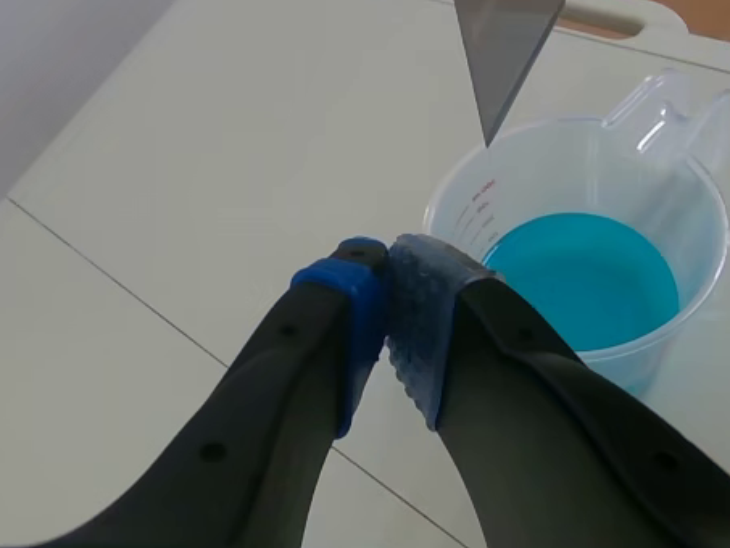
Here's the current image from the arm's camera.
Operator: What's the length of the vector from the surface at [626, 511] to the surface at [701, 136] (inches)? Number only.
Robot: 11.4
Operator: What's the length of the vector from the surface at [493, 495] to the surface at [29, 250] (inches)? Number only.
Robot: 15.6
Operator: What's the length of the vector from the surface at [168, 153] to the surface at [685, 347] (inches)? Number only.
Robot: 12.5
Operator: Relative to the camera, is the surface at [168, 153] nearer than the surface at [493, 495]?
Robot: no
